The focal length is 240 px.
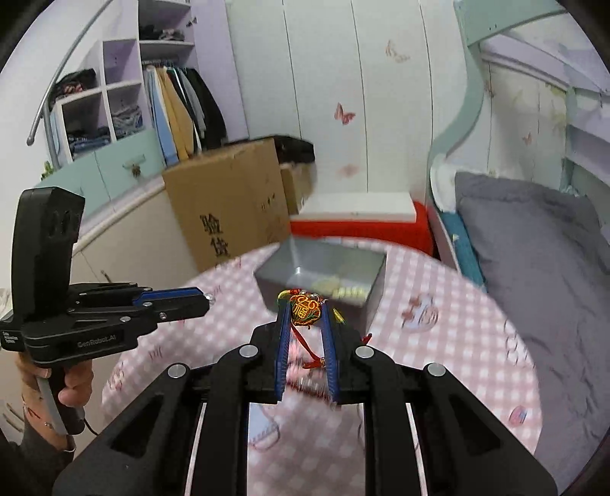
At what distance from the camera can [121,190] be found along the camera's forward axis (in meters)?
0.79

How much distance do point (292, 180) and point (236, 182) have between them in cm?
42.4

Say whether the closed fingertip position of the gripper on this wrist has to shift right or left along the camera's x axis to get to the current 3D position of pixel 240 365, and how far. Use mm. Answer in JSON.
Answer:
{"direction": "left", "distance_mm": 22}

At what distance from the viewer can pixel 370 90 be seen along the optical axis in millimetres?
1056

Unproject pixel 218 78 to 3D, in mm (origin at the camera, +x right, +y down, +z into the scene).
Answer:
(-530, -1053, 1114)

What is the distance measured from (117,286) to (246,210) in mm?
737

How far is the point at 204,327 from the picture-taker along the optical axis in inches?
11.84

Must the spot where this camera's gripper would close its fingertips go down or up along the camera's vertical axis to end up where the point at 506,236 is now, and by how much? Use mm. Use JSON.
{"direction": "up", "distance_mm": 82}

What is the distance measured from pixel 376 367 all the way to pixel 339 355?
15 millimetres

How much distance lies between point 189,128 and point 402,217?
119.9cm

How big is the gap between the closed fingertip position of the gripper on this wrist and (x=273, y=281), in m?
0.14

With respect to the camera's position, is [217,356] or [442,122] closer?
[217,356]

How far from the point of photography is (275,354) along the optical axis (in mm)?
80

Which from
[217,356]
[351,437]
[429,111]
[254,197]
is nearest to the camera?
[351,437]

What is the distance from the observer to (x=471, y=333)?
22.4 centimetres

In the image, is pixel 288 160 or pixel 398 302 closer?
pixel 398 302

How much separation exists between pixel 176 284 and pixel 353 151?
48.00 inches

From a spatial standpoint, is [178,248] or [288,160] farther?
[288,160]

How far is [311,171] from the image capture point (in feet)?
4.72

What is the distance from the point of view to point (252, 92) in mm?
1205

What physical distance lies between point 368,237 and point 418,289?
90.8 cm

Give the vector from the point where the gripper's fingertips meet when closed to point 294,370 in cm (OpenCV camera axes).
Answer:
(-1.2, 9.8, 10.6)

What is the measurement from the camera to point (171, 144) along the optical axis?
0.95m

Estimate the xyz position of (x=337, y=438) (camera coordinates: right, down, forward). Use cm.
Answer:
(3.1, 17.6, 16.4)

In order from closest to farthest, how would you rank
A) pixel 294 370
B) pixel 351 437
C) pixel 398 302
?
pixel 351 437 < pixel 294 370 < pixel 398 302

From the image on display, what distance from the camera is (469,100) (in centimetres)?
86.9

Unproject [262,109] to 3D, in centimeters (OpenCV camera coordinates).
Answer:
(-25.7, -85.8, 126.3)
